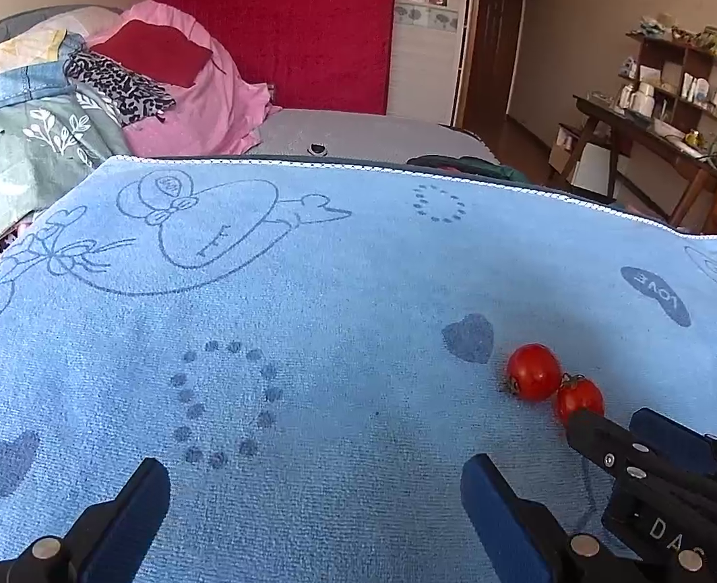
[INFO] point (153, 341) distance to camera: 19 centimetres.
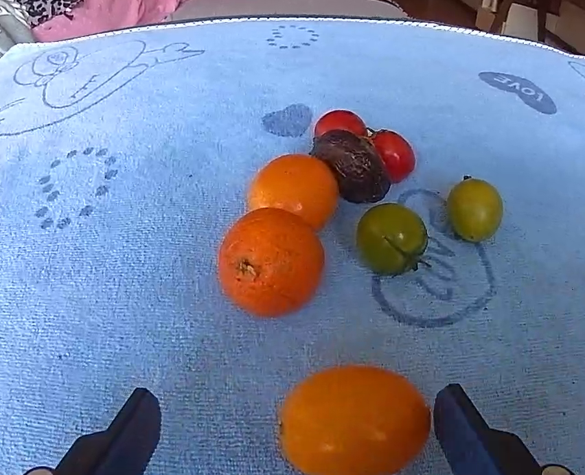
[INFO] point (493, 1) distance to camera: 239 centimetres.
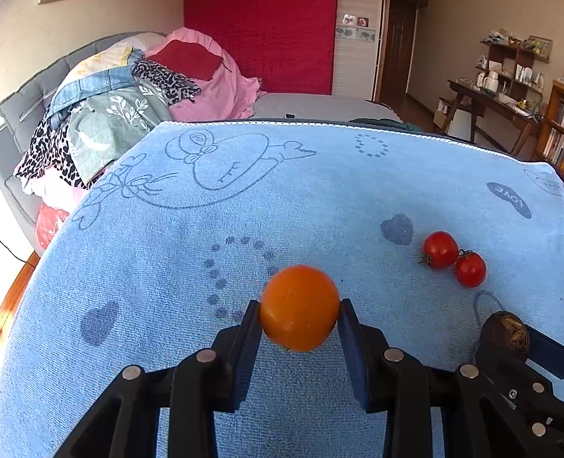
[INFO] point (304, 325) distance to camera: 10 centimetres.
